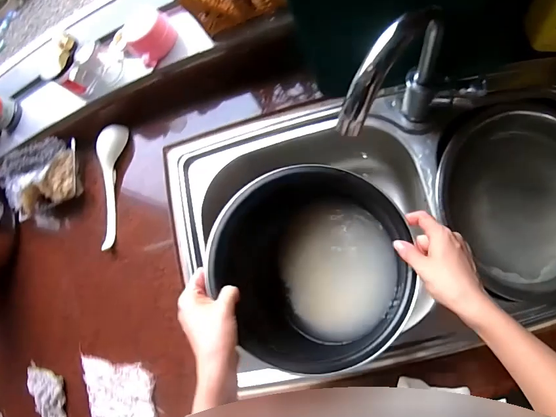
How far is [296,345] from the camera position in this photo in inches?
20.68

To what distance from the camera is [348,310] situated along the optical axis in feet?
1.66

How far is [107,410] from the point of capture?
2.049 ft

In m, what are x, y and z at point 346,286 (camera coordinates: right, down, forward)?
(0.088, 0.101, 0.512)

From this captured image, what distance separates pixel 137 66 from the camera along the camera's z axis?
0.64m

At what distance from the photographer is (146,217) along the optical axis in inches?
26.75

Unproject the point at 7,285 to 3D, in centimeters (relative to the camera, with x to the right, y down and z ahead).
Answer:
(-61.6, 15.2, 75.0)

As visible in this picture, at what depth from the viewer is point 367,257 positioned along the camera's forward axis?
505 millimetres

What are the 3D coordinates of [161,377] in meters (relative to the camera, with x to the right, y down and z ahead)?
(-0.204, 0.275, 0.618)

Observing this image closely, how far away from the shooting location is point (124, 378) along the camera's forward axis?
0.62m

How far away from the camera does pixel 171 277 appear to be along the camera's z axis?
0.64 metres

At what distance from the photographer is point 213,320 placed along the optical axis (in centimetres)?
39.3

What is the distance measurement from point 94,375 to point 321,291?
45.8 centimetres
